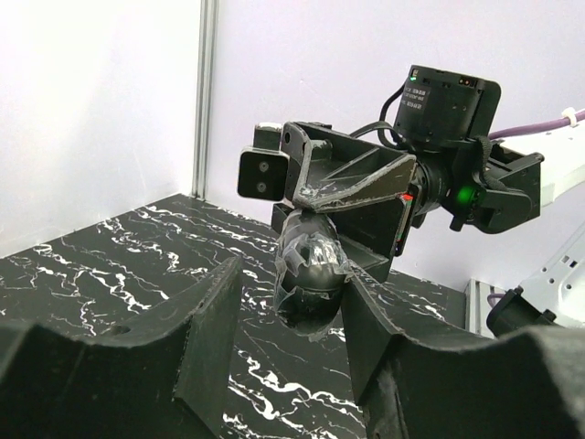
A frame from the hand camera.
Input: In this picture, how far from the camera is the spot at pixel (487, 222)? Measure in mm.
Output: Approximately 294 millimetres.
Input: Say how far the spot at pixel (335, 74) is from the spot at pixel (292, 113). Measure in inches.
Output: Just about 5.1 inches.
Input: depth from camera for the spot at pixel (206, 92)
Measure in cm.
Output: Depth: 89.0 centimetres.
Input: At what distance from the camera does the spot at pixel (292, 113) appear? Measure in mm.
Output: It's roughly 822 millimetres from the lens.
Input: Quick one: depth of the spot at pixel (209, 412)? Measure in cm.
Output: Maybe 9.7 centimetres.
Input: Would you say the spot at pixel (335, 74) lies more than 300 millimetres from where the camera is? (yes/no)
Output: yes
